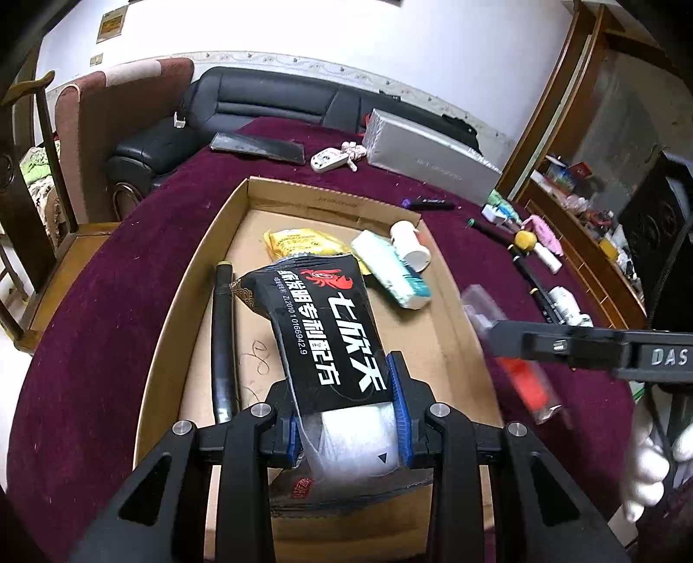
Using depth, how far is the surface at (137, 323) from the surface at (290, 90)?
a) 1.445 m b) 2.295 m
a) 1.445 m
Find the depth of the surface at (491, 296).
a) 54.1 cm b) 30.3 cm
b) 30.3 cm
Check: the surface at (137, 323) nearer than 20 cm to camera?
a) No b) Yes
b) Yes
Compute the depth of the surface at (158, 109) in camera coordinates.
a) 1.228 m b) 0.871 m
b) 0.871 m
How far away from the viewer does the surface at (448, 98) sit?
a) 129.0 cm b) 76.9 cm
a) 129.0 cm
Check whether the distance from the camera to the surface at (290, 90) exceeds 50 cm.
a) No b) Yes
b) Yes
